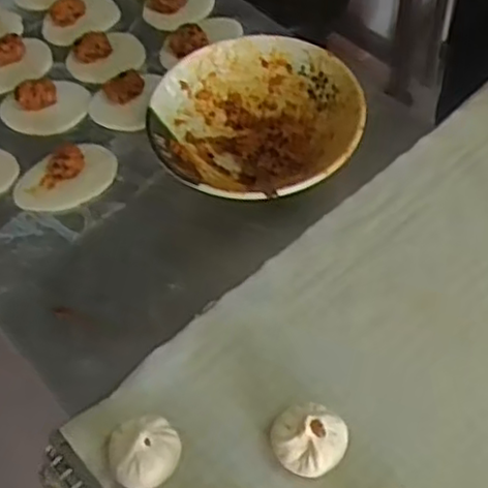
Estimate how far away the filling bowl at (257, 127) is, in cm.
77.5
